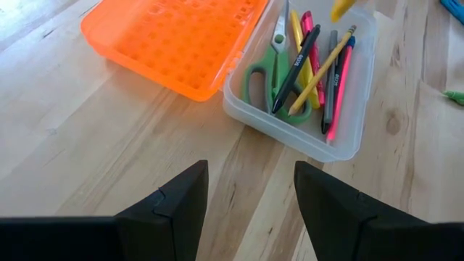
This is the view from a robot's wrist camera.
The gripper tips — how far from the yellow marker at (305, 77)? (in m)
about 0.184 meters

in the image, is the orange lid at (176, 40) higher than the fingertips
yes

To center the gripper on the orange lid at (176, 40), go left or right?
left

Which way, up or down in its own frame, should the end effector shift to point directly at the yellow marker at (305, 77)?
up

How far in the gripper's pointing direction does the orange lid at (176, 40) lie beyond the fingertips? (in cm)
about 17.3 centimeters

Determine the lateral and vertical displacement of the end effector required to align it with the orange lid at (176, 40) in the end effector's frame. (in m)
0.072 meters to the left; 0.063 meters up

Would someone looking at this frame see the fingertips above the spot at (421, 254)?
yes

